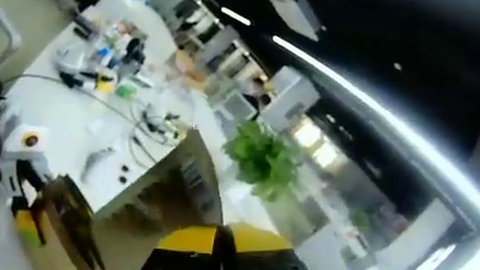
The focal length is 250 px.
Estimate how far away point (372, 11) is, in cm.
234.1
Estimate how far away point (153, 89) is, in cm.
121.3
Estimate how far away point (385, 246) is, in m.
3.74
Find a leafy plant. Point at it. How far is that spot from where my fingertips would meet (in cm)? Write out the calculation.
Where the fingertips would meet: pixel (239, 214), depth ≈ 12.8 cm
Leafy plant: pixel (264, 158), depth ≈ 90.1 cm
Ahead = object depth - fingertip depth = 90.1 - 12.8 = 77.3 cm
Right of the fingertips ≈ 15.7 cm
Down from the fingertips ≈ 11.6 cm
Straight-line distance = √(ahead² + right² + down²) = √(77.3² + 15.7² + 11.6²) = 79.7 cm
